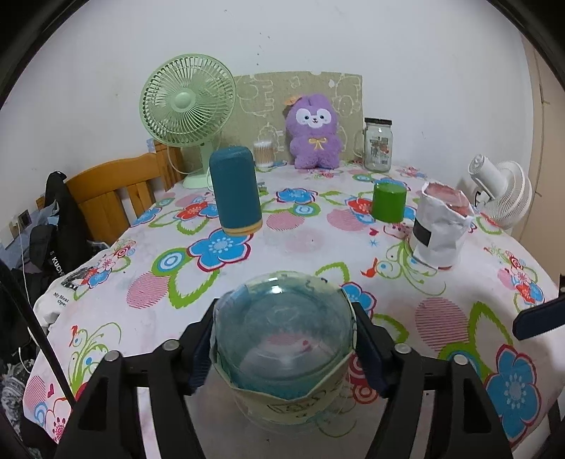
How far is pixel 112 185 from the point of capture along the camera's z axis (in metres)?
0.567

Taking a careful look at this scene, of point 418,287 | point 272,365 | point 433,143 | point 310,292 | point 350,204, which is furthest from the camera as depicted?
point 433,143

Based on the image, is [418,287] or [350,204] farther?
[350,204]

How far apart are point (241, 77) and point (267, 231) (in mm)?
504

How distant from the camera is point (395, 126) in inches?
21.60

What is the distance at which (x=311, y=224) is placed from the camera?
0.941 feet

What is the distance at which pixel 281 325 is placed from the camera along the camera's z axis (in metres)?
0.079

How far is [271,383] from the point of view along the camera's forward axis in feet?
0.208

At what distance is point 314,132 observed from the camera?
1.580 feet

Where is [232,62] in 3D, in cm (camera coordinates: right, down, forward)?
(-14.7, -52.0, 43.7)

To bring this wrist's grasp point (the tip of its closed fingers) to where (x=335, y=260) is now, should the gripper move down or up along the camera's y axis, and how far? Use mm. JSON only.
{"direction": "up", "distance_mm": 21}

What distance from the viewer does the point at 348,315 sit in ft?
0.267

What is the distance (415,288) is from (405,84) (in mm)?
678

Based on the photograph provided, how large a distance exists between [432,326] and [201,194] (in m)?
0.462

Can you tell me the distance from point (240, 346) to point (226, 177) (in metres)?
0.203

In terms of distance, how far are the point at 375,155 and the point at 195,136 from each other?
0.422 m

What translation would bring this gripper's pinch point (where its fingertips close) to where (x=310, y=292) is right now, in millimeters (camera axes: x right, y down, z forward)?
(11, -15, -39)

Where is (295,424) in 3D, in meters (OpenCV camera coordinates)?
(0.006, 0.104, 0.095)

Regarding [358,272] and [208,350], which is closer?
[208,350]

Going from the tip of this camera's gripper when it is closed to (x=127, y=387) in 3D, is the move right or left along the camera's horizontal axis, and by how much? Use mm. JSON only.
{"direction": "left", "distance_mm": 57}

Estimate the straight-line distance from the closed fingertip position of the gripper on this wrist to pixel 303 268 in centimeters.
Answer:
8.6

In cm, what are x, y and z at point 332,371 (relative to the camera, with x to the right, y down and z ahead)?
(1.6, 4.3, 6.5)

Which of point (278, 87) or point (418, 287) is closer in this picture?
point (418, 287)

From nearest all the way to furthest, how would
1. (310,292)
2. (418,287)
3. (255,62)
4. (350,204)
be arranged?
1. (310,292)
2. (418,287)
3. (350,204)
4. (255,62)

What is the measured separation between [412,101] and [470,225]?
1.992 ft

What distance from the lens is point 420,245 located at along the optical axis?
0.656 feet

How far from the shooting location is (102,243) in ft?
2.210
